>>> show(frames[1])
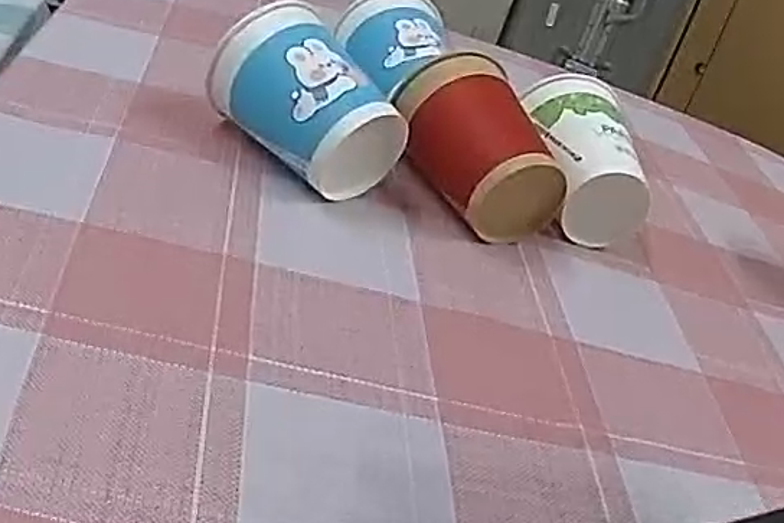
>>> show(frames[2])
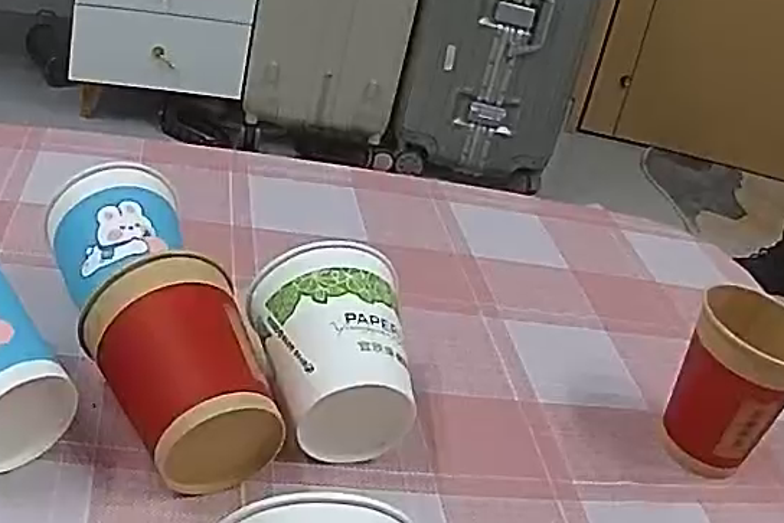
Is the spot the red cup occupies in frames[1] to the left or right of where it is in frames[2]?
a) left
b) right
b) right

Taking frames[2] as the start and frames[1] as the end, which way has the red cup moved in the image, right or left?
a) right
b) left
a) right

